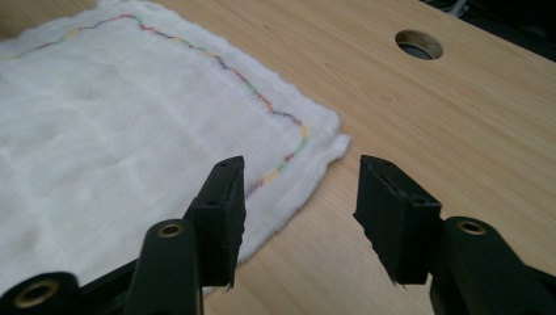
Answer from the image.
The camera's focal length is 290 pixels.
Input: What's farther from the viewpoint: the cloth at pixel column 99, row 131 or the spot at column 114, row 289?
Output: The cloth at pixel column 99, row 131 is the farther one.
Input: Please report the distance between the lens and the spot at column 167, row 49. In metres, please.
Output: Somewhere near 0.247 m.
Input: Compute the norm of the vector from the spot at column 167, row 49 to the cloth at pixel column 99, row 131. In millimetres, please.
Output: Looks like 98 mm.
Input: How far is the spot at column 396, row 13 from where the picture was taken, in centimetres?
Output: 32.0 cm, roughly.
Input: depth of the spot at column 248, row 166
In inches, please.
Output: Roughly 7.5 in.
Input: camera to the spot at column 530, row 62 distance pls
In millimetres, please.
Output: The camera is 293 mm from the spot at column 530, row 62.
